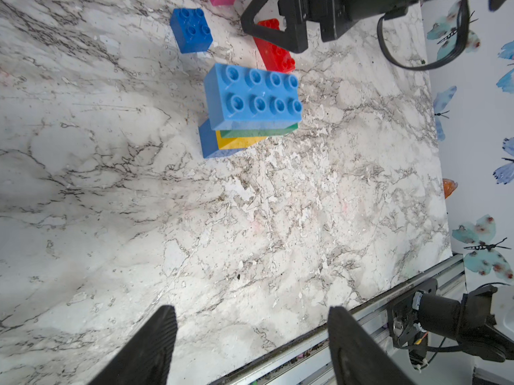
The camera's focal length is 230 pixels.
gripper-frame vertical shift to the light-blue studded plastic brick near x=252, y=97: 71 millimeters up
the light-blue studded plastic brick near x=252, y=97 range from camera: 140 millimeters
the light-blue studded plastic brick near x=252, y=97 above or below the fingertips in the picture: above
